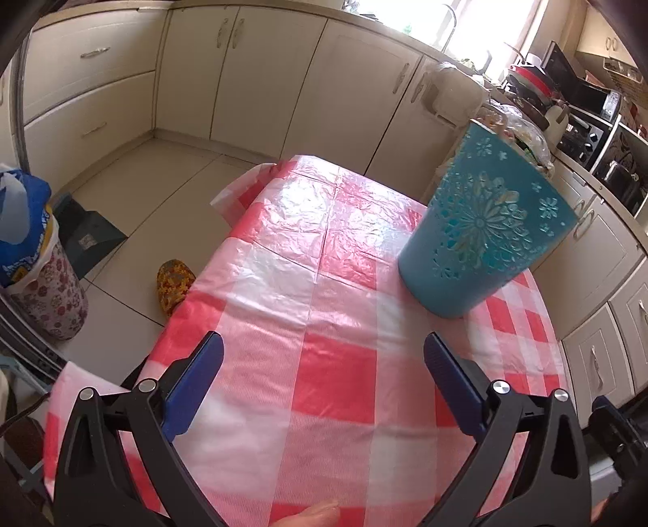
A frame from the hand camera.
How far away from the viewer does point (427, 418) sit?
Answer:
Close to 14.5 centimetres.
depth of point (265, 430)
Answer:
11.1 centimetres.
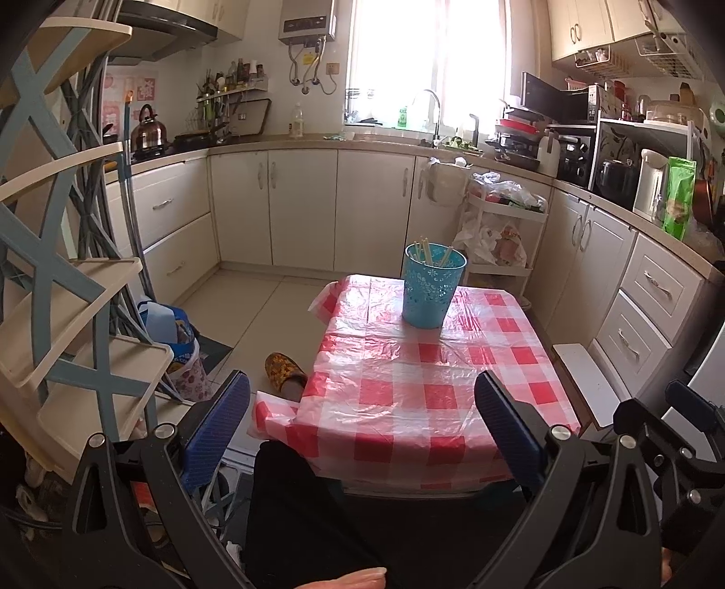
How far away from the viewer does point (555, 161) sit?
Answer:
Close to 112.9 centimetres.
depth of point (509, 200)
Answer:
98.5 centimetres.
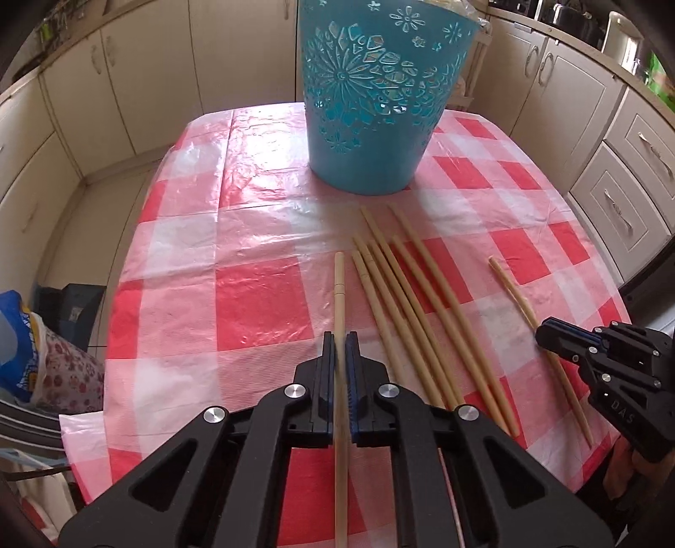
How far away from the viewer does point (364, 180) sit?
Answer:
Close to 19.5 centimetres.
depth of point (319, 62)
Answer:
12.2 centimetres.
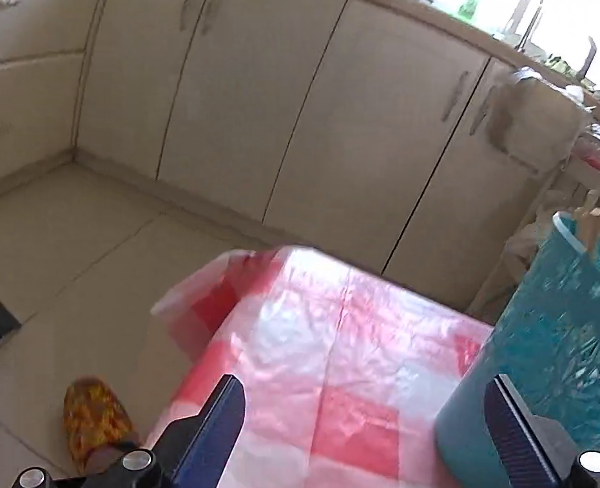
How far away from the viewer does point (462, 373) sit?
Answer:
Close to 29.3 centimetres.
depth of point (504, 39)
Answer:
117.0 centimetres.
